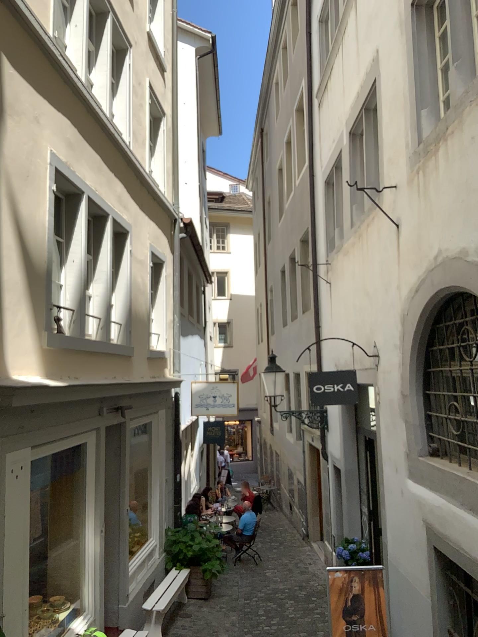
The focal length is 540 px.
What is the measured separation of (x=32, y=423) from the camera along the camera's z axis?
14.2 feet

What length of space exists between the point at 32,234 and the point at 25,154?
652 millimetres

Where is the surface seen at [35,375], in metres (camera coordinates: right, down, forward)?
(-1.68, 0.48, 4.38)

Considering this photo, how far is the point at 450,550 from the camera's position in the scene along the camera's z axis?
4.48 meters

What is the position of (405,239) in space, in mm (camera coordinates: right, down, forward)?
(1532, -719, 4945)

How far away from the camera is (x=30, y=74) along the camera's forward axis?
4.82m

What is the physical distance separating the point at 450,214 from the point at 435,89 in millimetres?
1119

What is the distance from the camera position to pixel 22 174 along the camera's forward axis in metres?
4.33

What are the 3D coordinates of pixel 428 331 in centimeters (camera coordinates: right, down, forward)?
(168, 13, 478)

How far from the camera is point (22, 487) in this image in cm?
407

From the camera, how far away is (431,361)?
479 centimetres

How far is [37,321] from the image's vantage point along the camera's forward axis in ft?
14.7

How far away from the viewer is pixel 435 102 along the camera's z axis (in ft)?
14.4

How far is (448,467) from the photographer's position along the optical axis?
4445 millimetres
